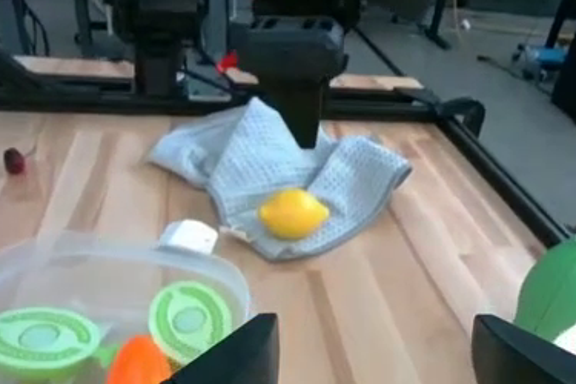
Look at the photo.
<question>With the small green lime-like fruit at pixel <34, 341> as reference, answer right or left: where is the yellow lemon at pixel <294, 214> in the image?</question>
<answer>right</answer>
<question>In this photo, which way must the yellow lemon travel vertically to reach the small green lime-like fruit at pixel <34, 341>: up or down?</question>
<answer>down</answer>
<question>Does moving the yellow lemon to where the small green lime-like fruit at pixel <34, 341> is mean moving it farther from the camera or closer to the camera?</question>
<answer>closer</answer>
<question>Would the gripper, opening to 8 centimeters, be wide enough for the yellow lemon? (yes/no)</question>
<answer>yes</answer>
